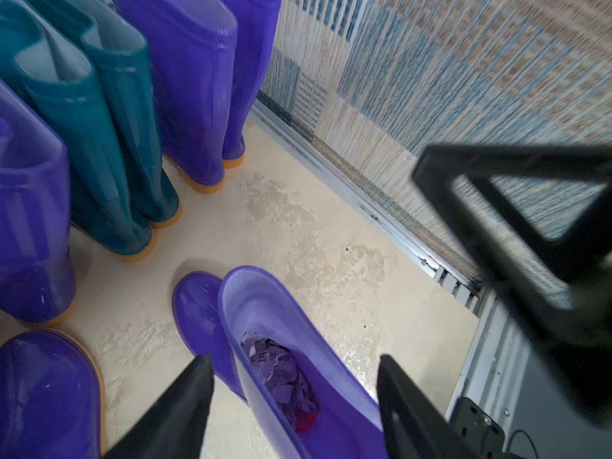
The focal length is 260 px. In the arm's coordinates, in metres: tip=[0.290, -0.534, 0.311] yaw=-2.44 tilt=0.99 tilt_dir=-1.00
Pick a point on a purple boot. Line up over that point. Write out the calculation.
Purple boot: at (44, 413)
Where the gripper would land: (256, 373)
Gap right in the image ~ -0.205 m
Gap up in the image ~ -0.032 m
Image right, in the arm's axes = (cos(yaw), sin(yaw)) = (cos(-2.44), sin(-2.44)) = (-0.764, -0.645)
Image up, in the arm's axes = (-sin(yaw), cos(yaw)) = (0.645, -0.764)
Move = gap right * image right + gap up * image up = -0.205 * (-0.764, -0.645) + (-0.032) * (0.645, -0.764) = (0.136, 0.157) m
New position = tip + move = (0.290, -0.534) + (0.136, 0.157) = (0.426, -0.377) m
Length of the move = sqrt(0.136**2 + 0.157**2) = 0.208 m
Lined up to begin with (within 0.02 m)? 0.208 >= 0.02, so no
